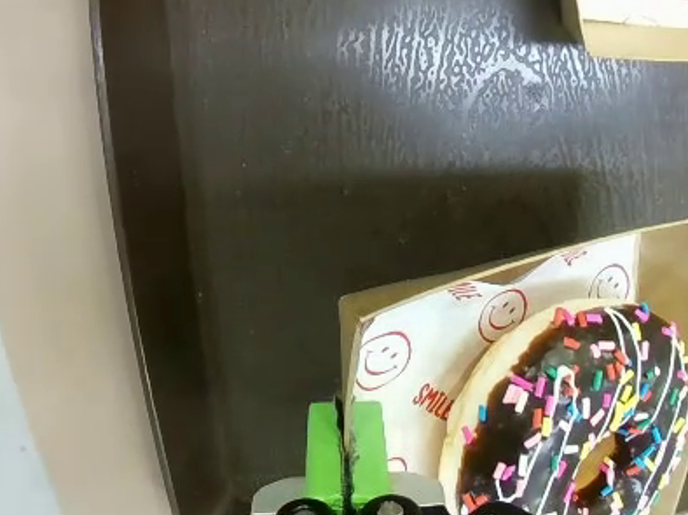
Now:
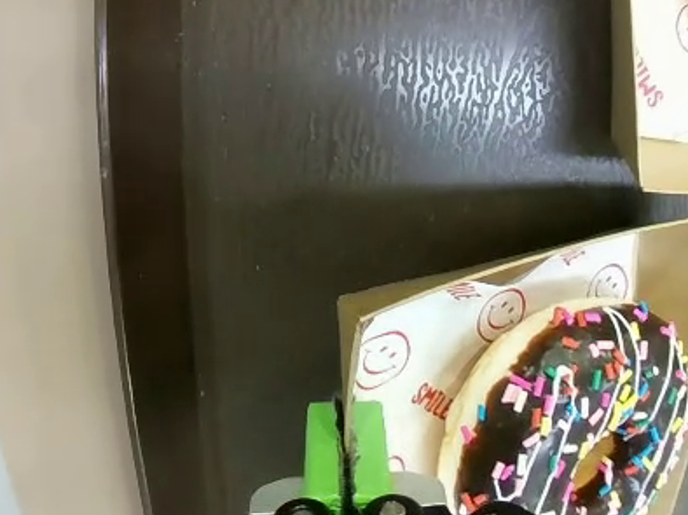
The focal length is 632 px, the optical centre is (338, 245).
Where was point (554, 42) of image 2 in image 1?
out of view
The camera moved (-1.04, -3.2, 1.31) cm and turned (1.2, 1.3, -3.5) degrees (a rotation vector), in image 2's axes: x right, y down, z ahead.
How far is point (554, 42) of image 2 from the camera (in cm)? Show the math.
In image 1: out of view, so can't triangulate
Depth by eye ~ 18.2 cm
